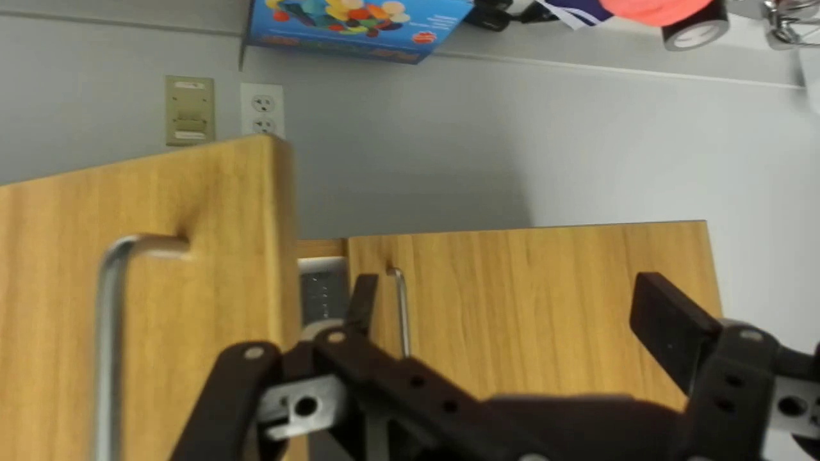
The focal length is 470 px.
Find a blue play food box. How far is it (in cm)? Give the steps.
Position in the image: (391, 31)
Edges: (247, 32), (450, 32)
Span in pixels = 450 - 247 = 203 px
True span ≈ 29.8 cm
Depth = focal length × true span / span in pixels = 470 × 29.8 / 203 = 69.0 cm
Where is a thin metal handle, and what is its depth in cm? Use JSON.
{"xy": [394, 271], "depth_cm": 42.9}
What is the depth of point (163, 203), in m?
0.175
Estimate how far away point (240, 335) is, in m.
0.158
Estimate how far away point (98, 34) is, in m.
0.742
